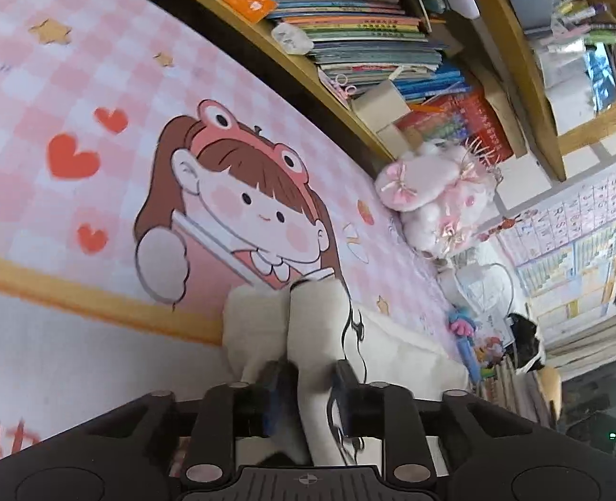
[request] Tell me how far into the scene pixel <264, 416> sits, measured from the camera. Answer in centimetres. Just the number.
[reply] 9.6
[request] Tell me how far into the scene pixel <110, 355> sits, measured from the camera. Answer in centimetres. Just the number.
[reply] 13.4
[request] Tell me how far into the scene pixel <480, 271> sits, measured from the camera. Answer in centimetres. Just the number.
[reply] 59.3
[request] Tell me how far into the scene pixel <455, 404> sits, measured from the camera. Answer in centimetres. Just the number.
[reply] 8.2
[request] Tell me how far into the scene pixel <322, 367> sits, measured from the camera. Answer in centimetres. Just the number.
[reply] 13.9
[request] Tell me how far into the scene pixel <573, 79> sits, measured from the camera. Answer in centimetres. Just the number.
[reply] 39.5
